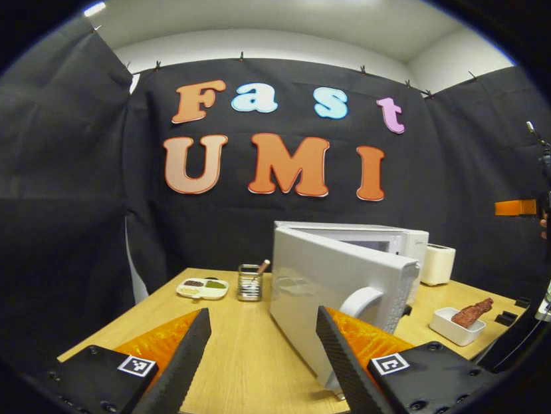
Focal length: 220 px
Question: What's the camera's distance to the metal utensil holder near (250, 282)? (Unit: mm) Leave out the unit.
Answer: 621

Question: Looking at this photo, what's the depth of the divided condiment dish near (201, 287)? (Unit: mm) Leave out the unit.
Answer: 620

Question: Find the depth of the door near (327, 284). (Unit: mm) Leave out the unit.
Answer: 266

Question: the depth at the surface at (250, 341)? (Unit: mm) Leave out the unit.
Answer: 363

